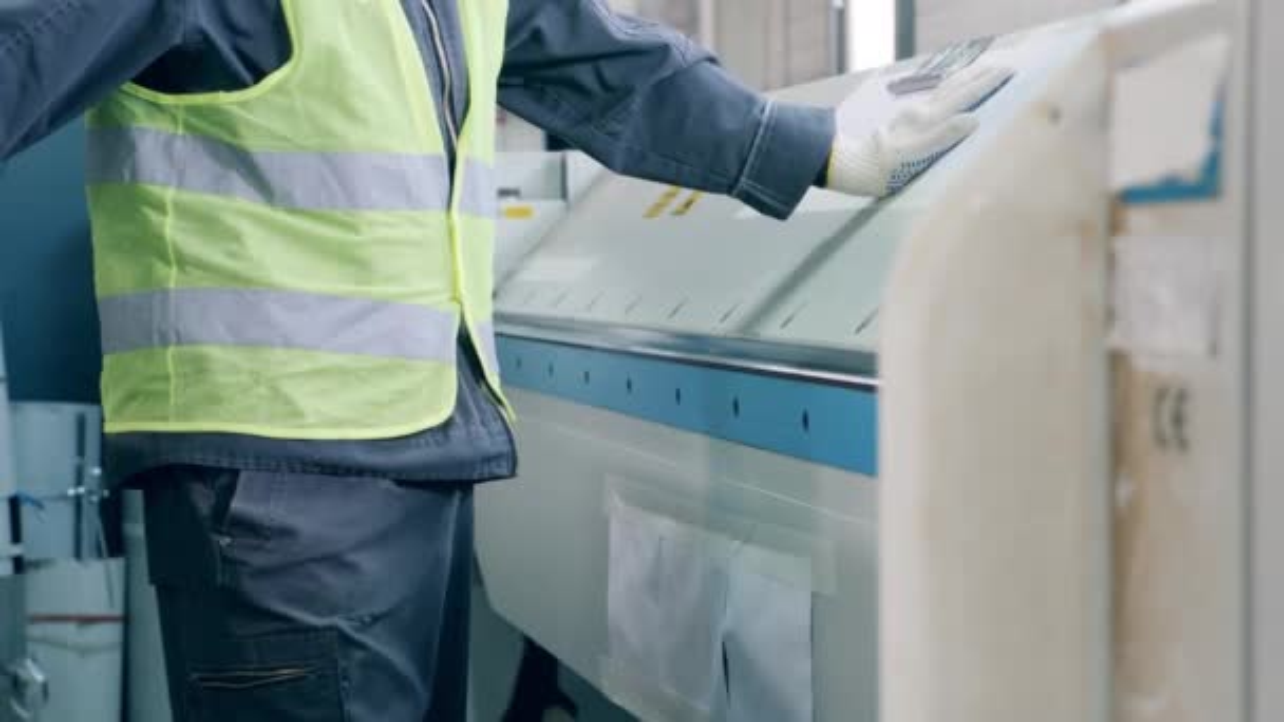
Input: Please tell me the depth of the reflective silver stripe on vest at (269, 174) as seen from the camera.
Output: 1.83 m
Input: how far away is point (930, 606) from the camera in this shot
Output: 1.16 m
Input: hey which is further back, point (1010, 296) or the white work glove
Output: the white work glove
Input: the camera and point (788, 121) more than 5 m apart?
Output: no
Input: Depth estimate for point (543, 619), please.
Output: 2.53 m
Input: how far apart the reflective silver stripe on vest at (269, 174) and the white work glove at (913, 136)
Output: 0.62 m
